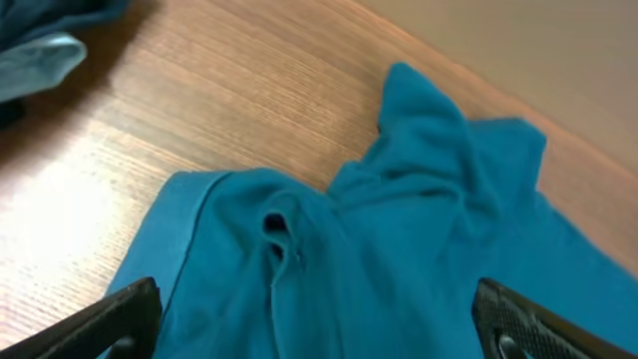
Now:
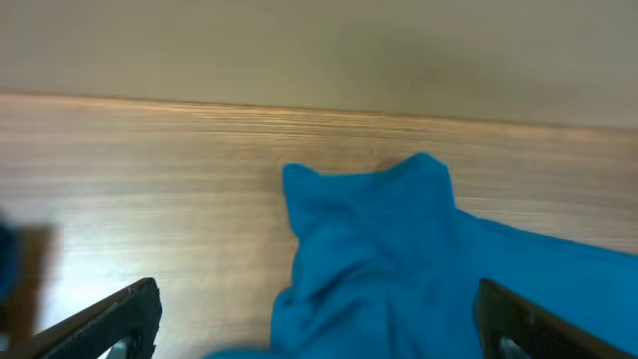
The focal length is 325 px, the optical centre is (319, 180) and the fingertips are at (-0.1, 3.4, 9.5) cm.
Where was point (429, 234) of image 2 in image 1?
[503, 193]
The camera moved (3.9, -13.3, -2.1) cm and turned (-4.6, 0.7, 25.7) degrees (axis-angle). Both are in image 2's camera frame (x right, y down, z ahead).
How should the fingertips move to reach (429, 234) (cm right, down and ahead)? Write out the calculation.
In image 1: (503, 193)
Lens distortion: small
Corrected for the turn = (503, 193) rotated by (4.6, -0.7, -25.7) degrees = (481, 87)
Disparity in y = 87 - 234 = -147 px
Pixels from centre = 87 - 180 = -93 px
Depth = (focal length · move down - pixels from centre · move ahead) / disparity = (325 · (-13.3) - (-93) · (-2.1)) / (-147) = (-4322.5 - 195.3) / (-147) = -4517.8 / (-147) = 30.7 cm
Right of the camera = (x - centre x) · depth / focal length = (429 - 319) · 30.7 / 325 = 10.4 cm
Down from the camera = (y - centre y) · depth / focal length = (234 - 180) · 30.7 / 325 = 5.1 cm
From the fingertips = (right, down, depth) - fingertips = (10.4, 5.1, 30.7) - (-0.1, 3.4, 9.5) = (10.5, 1.7, 21.2) cm
Between the fingers? no
